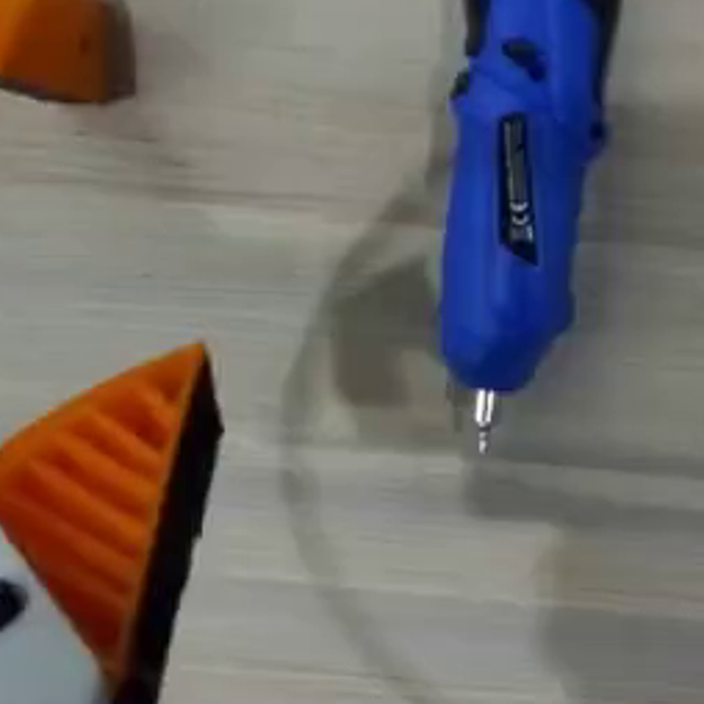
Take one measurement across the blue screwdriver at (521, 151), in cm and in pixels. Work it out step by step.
Physical span ≈ 4.7 cm
Edges: (457, 147), (593, 156)
Apparent span = sqrt((593 - 457)^2 + (156 - 147)^2) = 136 px
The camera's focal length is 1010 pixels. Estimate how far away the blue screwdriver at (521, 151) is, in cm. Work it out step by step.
Depth = focal length * physical span / apparent span = 1010 * 4.7 / 136 = 34.9 cm
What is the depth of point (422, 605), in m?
0.404
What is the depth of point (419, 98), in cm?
37.7
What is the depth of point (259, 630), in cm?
40.5
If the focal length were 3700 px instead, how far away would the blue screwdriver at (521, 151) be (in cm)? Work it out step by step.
Depth = focal length * physical span / apparent span = 3700 * 4.7 / 136 = 127.9 cm
